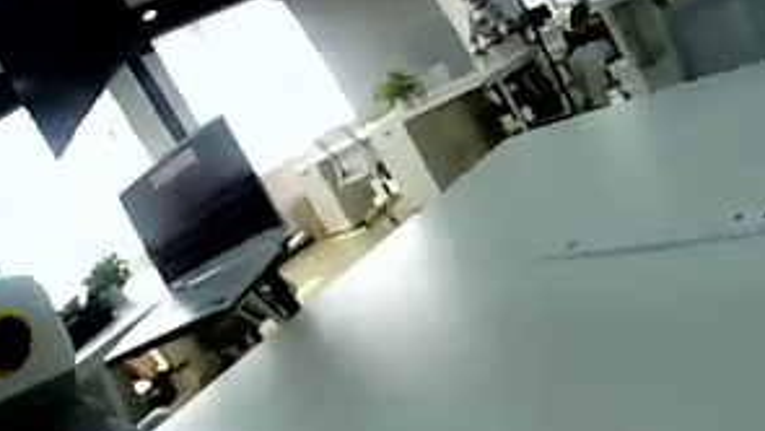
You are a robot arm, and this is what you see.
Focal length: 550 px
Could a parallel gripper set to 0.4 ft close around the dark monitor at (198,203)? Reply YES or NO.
NO
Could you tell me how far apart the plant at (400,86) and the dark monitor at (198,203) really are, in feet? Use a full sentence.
The distance separating the plant at (400,86) and the dark monitor at (198,203) is roughly 12.6 ft.
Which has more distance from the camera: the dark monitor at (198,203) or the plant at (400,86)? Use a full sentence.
Comparing the plant at (400,86) with the dark monitor at (198,203), the object at greater depth is the plant.
